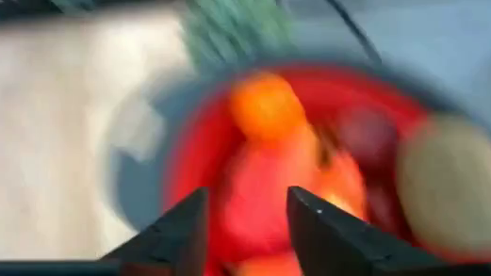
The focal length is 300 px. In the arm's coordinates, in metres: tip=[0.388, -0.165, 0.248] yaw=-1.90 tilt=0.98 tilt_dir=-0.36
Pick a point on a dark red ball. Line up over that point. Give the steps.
Dark red ball: pixel (367, 130)
Where the gripper would land: (230, 252)
Offset right in the image ≈ 0.081 m
Offset up in the image ≈ 0.066 m
Image right, in the arm's axes = (cos(yaw), sin(yaw)) = (cos(-1.90), sin(-1.90)) = (-0.323, -0.946)
Image up, in the arm's axes = (-sin(yaw), cos(yaw)) = (0.946, -0.323)
Move = offset right * image right + offset up * image up = 0.081 * (-0.323, -0.946) + 0.066 * (0.946, -0.323) = (0.036, -0.098) m
New position = tip + move = (0.388, -0.165) + (0.036, -0.098) = (0.424, -0.263) m
Distance to move = sqrt(0.036^2 + (-0.098)^2) = 0.104 m
Lined up to begin with (within 0.02 m)? 0.104 >= 0.02, so no
